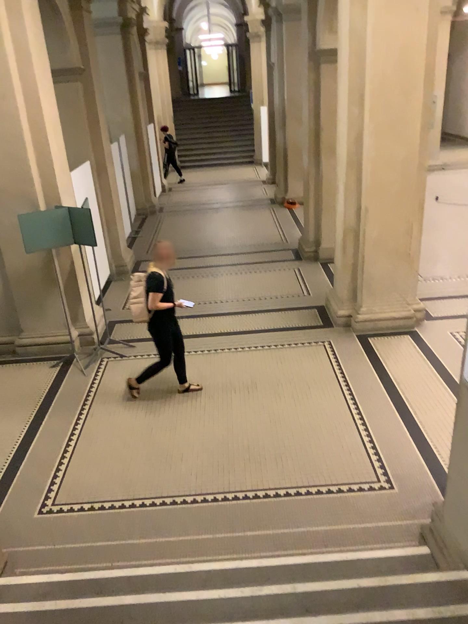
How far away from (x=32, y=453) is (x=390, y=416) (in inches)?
127

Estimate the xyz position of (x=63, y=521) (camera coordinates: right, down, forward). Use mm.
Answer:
(-1258, 1606, 3846)

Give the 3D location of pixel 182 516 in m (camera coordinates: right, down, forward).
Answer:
(-0.37, 1.57, 3.84)

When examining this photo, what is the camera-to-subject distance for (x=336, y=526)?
144 inches

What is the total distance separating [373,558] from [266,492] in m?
1.01

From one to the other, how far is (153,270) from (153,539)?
2268mm

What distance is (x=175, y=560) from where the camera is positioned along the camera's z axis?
132 inches

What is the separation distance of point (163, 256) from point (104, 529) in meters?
2.35

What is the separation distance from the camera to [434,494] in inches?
152

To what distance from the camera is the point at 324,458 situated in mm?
4312

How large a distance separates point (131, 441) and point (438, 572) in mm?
2705

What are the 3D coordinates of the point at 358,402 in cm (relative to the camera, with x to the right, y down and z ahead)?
(120, 93, 498)

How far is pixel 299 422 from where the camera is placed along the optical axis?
4777 millimetres

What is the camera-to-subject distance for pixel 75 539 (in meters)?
3.71

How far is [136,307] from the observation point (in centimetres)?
480

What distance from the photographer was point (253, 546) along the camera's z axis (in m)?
3.49

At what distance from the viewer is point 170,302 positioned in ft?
15.8
